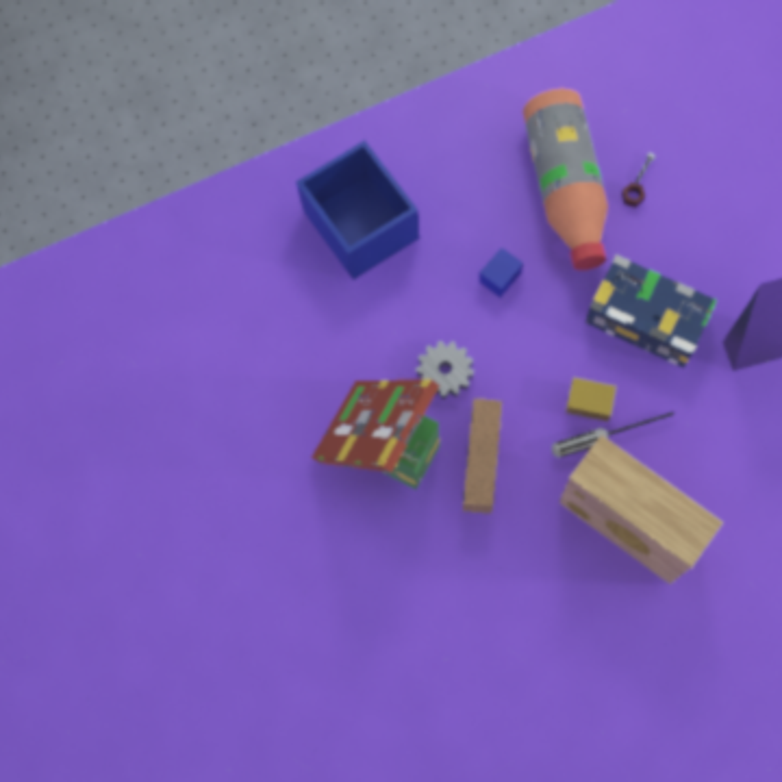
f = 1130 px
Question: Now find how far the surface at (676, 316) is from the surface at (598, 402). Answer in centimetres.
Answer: 10 centimetres

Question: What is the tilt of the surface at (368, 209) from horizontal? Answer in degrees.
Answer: 0°

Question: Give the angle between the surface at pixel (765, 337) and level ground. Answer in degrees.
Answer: 77°

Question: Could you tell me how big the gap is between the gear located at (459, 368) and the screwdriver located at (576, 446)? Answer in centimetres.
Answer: 9 centimetres

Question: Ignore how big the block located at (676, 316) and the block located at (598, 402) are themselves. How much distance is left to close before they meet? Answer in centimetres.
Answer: 5 centimetres

